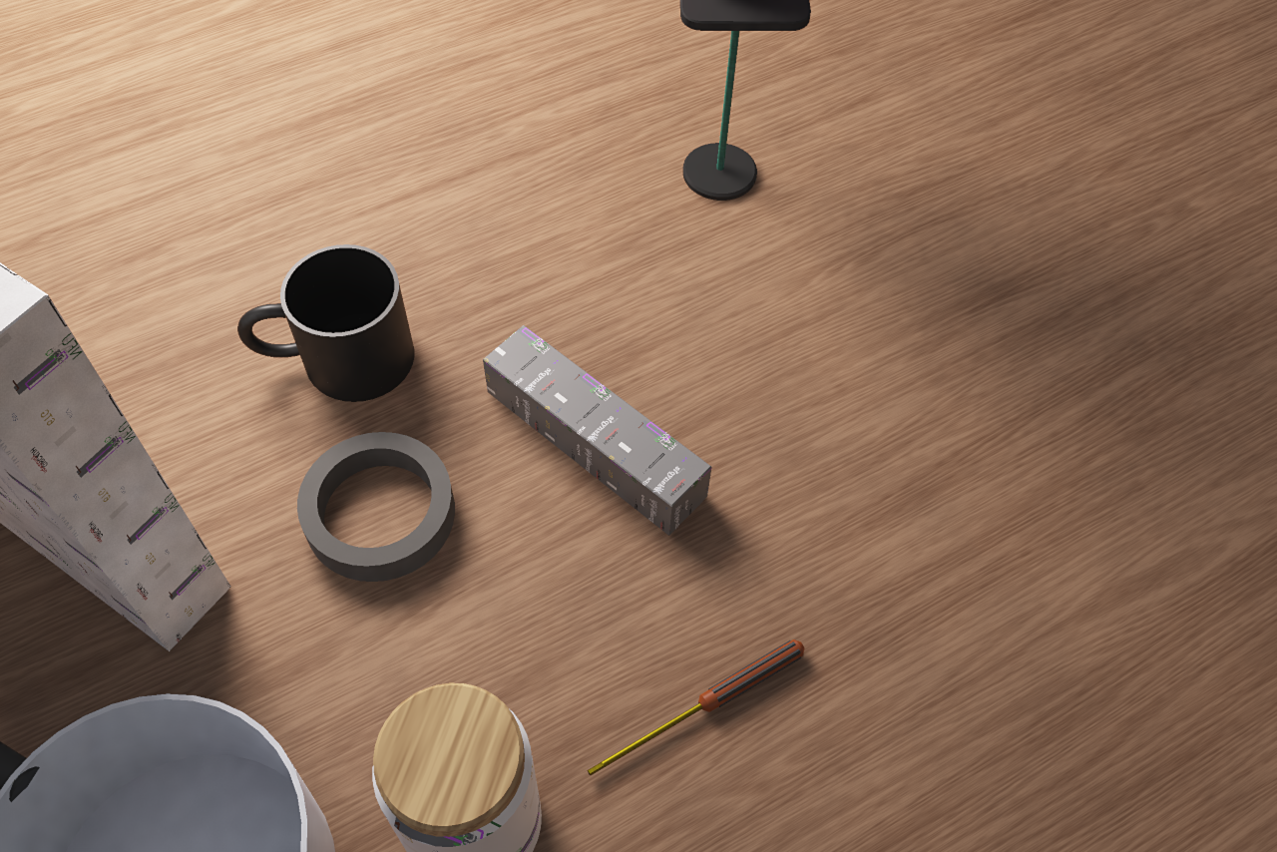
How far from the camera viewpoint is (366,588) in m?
0.80

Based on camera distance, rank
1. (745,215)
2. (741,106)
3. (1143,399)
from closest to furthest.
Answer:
(1143,399) < (745,215) < (741,106)

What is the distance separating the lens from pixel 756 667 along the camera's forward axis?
758mm

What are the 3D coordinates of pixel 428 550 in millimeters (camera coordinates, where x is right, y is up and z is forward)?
(-139, -82, 796)

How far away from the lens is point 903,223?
977 mm

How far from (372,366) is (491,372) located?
3.27 inches

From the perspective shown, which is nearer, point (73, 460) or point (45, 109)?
point (73, 460)

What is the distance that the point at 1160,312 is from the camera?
0.93 m

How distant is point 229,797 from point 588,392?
0.34 metres

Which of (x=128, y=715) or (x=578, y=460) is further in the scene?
(x=578, y=460)

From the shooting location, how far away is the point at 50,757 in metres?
0.65

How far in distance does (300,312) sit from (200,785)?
33.0 centimetres

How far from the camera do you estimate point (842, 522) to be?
0.83 meters

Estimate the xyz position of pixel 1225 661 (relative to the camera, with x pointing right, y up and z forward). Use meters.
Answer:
(0.382, -0.153, 0.781)

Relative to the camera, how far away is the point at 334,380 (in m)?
0.85

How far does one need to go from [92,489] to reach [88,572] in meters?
0.11

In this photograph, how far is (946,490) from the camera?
33.26 inches
